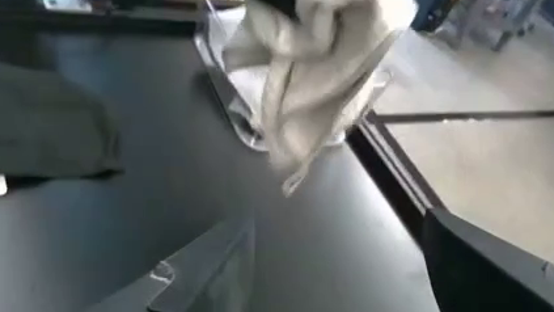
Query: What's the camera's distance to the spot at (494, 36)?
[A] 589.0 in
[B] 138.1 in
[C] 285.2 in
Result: B
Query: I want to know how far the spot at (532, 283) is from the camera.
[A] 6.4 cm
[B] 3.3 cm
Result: A
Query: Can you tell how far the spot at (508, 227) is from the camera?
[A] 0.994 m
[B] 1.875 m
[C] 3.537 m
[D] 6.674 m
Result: B
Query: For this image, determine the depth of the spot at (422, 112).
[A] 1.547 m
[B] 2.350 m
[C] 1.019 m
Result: B
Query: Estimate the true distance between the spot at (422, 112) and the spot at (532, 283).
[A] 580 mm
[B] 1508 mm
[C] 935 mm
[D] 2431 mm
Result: D
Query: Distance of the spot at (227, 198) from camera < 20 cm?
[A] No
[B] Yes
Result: A
